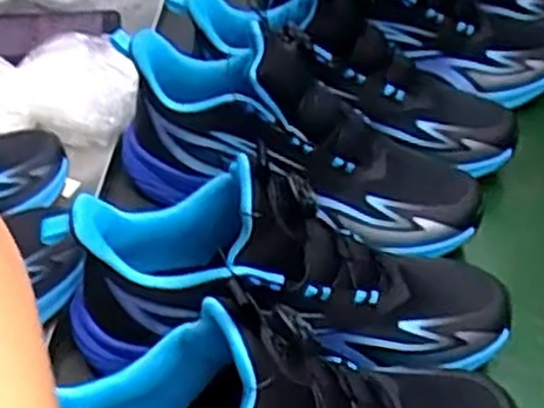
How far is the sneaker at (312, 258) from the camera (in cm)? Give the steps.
Edges: (69, 305), (510, 299)
Actual span across the line of sight ≈ 26.8 cm
Apparent span = √((510 - 69)² + (305 - 299)²) = 441 px
Focal length ≈ 790 px
Depth = focal length × actual span / apparent span = 790 × 26.8 / 441 = 48.0 cm
